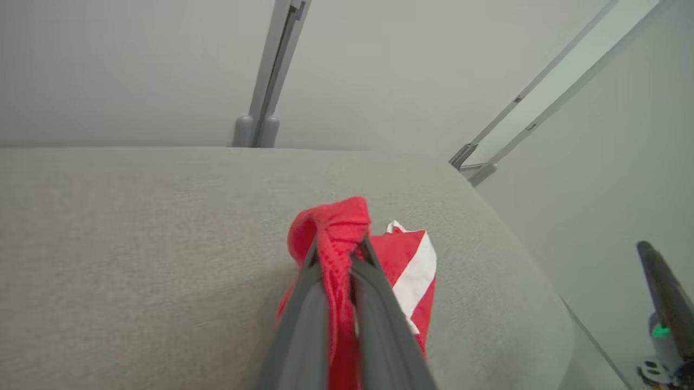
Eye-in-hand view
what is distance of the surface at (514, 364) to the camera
roughly 35.9cm
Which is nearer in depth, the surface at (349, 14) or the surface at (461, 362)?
the surface at (461, 362)
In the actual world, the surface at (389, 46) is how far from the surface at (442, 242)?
roughly 49.2cm
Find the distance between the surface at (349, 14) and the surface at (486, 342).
roughly 62.9cm
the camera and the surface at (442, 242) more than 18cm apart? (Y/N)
Y
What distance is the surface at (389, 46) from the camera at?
roughly 65.7cm
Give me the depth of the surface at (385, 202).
roughly 42.9cm
